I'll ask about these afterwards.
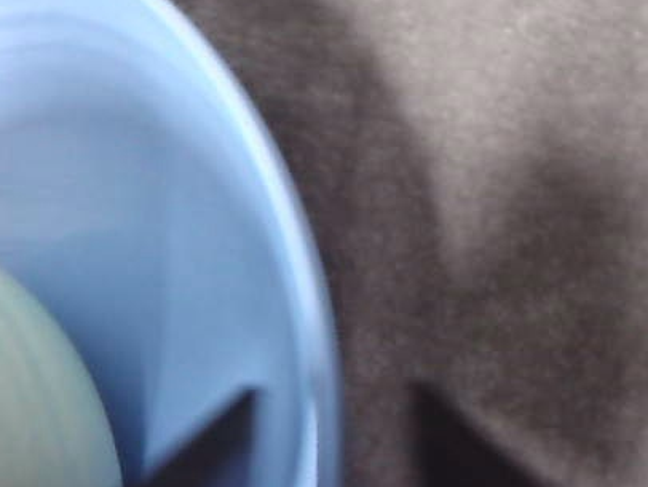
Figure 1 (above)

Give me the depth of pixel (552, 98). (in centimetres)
11.8
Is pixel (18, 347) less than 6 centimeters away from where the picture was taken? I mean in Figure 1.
no
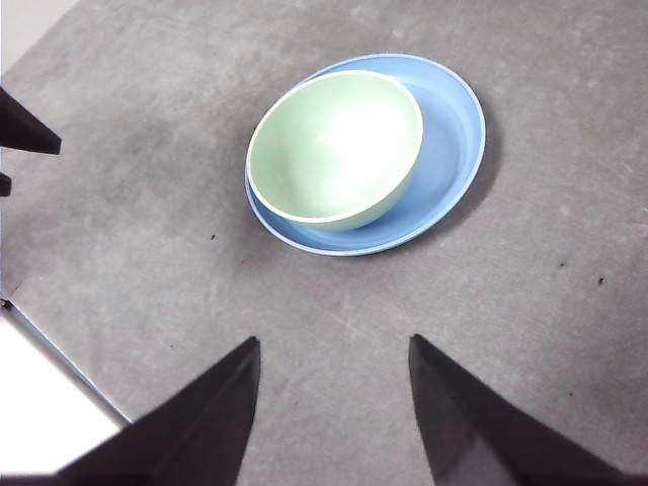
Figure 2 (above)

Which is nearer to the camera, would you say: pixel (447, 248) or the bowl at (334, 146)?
pixel (447, 248)
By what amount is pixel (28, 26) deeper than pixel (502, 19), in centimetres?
22.1
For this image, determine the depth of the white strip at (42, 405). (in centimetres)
37.5
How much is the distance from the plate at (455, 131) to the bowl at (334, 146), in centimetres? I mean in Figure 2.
10.2
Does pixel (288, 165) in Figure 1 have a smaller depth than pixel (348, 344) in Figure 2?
yes
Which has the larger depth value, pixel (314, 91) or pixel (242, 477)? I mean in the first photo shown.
pixel (314, 91)
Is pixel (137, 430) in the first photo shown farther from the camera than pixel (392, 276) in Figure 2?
no
